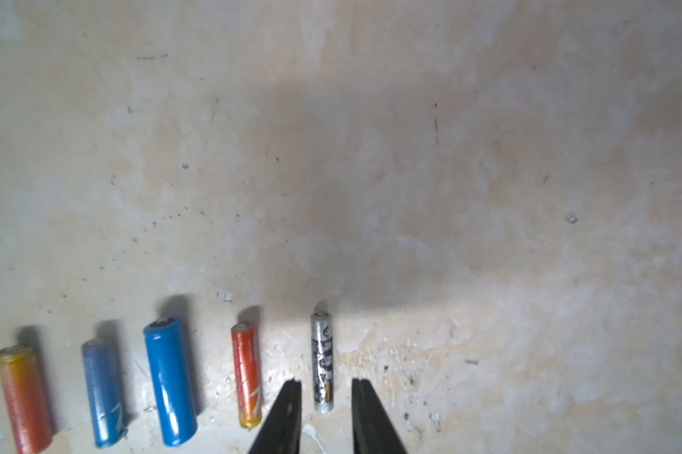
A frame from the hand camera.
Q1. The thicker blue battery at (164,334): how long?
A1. about 5.0 centimetres

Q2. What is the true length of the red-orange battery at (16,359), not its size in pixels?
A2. about 4.3 centimetres

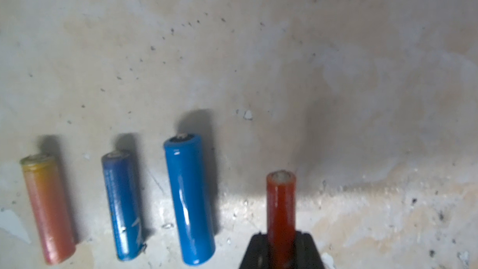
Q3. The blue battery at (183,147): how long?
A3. about 5.0 centimetres

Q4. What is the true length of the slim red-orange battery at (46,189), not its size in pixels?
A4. about 4.3 centimetres

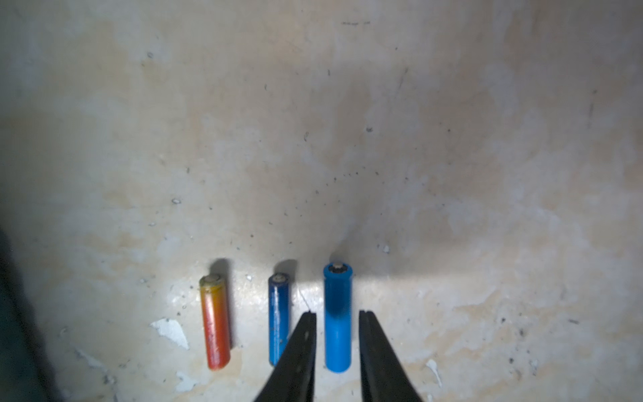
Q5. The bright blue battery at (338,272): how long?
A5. about 5.1 centimetres

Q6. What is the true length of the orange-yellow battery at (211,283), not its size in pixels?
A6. about 4.3 centimetres

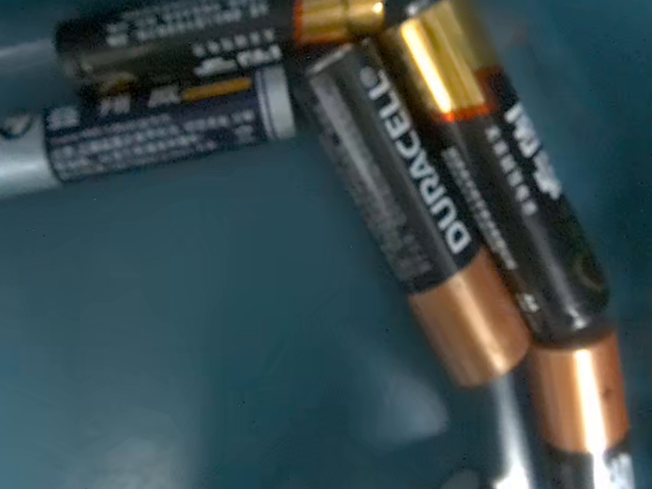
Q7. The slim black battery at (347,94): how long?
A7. about 5.1 centimetres

